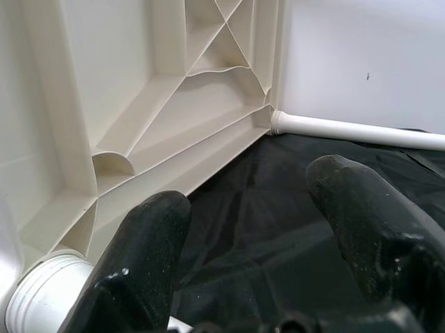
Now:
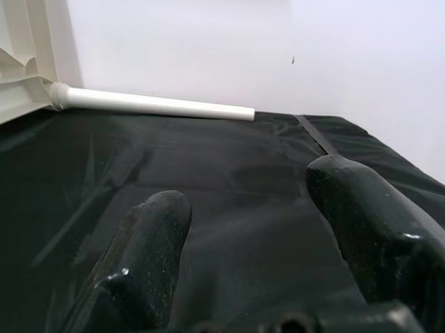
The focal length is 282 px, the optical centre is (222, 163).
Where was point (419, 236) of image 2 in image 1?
on the gripper
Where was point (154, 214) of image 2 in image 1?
on the gripper
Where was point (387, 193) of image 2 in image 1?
on the gripper
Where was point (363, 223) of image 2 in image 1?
on the gripper
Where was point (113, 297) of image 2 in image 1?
on the gripper
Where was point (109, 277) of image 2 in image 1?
on the gripper
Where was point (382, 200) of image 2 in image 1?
on the gripper
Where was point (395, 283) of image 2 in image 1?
on the gripper
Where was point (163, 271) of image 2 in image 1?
on the gripper
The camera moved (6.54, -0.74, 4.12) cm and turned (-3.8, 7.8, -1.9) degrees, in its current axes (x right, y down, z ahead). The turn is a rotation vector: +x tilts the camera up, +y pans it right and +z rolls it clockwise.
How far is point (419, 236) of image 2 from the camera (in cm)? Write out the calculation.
Same point in image 1: it moves with the camera, so can't triangulate
Depth by eye ≈ 5.6 cm
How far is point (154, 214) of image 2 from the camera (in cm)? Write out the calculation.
Same point in image 1: it moves with the camera, so can't triangulate
Depth by eye ≈ 7.8 cm
